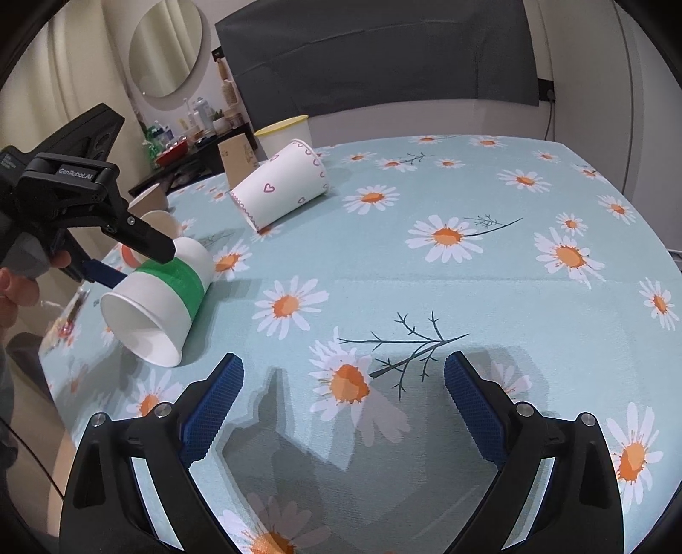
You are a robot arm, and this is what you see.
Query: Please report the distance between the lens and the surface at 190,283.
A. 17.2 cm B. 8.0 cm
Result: A.
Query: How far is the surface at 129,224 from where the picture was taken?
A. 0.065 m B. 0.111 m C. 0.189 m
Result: B.
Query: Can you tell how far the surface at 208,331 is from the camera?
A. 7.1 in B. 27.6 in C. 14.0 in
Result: A.
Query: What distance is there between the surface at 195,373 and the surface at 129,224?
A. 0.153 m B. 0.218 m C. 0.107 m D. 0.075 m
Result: C.
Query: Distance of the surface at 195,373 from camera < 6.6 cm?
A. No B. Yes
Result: A.
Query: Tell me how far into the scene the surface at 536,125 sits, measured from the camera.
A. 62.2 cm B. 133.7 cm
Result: A.
